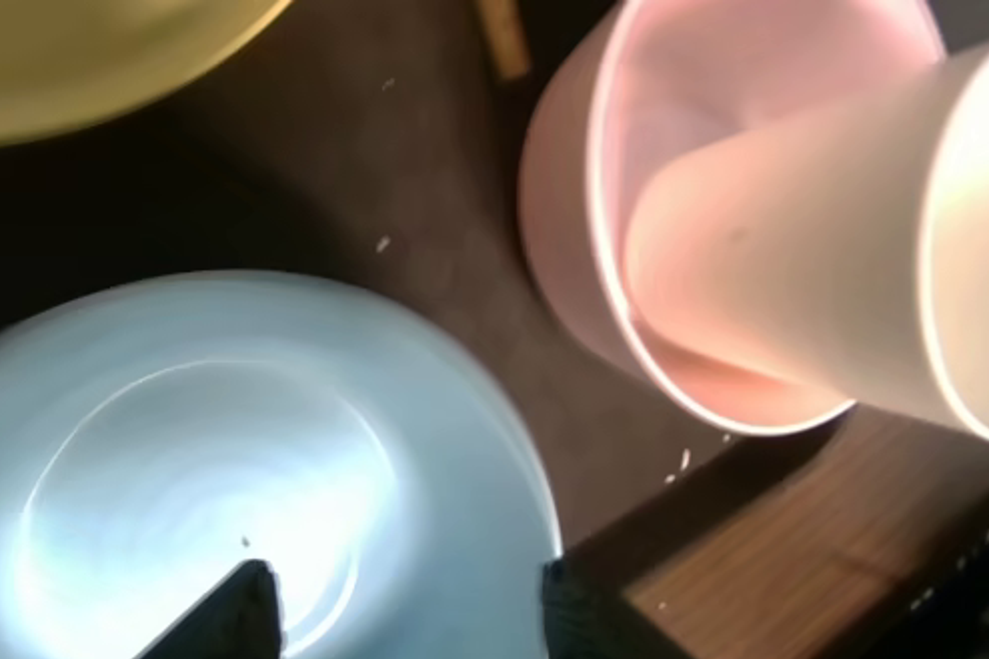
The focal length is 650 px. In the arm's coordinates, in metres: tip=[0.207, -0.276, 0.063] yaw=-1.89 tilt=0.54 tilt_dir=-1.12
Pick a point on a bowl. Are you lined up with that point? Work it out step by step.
Bowl: at (219, 419)
Spot straight below the gripper: (294, 484)
Error right in the image ≈ -0.017 m
Error up in the image ≈ 0.016 m
Image right, in the arm's axes = (cos(yaw), sin(yaw)) = (cos(-1.89), sin(-1.89)) = (-0.314, -0.949)
Image up, in the arm's axes = (-sin(yaw), cos(yaw)) = (0.949, -0.314)
Move = error right · image right + error up · image up = -0.017 · (-0.314, -0.949) + 0.016 · (0.949, -0.314) = (0.021, 0.011) m
Goal = tip + move = (0.207, -0.276) + (0.021, 0.011) = (0.228, -0.265) m
Distance to move = √(0.021² + 0.011²) = 0.024 m
Lined up (within 0.02 m)? 0.024 ≥ 0.02, so no
